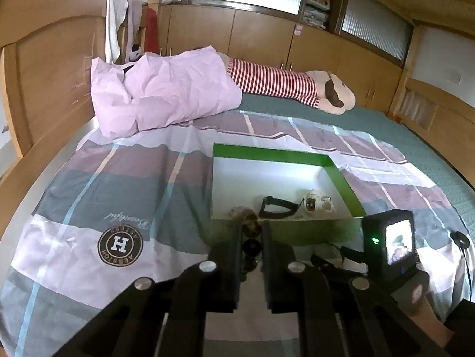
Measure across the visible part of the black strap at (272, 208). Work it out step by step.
Actual span ≈ 6.9 cm
Endpoints: (261, 206), (295, 213)
Span in the image = sqrt((295 - 261)^2 + (213 - 206)^2) = 35 px
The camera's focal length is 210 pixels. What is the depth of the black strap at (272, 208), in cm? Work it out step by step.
Depth = focal length * actual span / span in the image = 210 * 6.9 / 35 = 41.4 cm
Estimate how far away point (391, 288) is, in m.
0.152
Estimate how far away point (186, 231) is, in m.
0.323
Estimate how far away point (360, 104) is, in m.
1.445
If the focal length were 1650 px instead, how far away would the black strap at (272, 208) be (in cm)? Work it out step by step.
Depth = focal length * actual span / span in the image = 1650 * 6.9 / 35 = 325.3 cm
